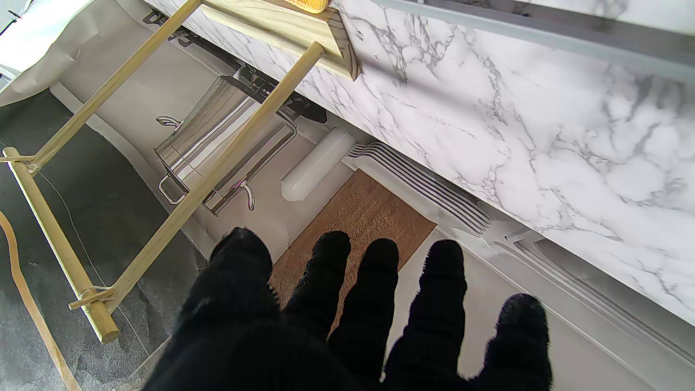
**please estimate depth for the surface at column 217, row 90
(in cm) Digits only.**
67.5

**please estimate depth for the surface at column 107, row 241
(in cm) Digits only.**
58.9

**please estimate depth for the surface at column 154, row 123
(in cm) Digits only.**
68.5

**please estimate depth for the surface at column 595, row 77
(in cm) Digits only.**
16.1

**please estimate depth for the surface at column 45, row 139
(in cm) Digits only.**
68.9

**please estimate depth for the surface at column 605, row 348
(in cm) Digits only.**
35.0

